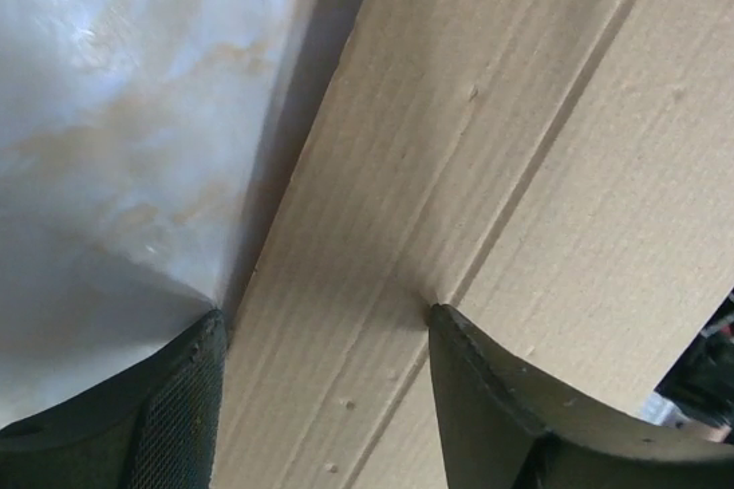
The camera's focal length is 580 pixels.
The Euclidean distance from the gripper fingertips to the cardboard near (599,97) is 84 mm.
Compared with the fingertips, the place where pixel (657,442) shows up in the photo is lower.
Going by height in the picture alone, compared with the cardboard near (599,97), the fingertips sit lower.
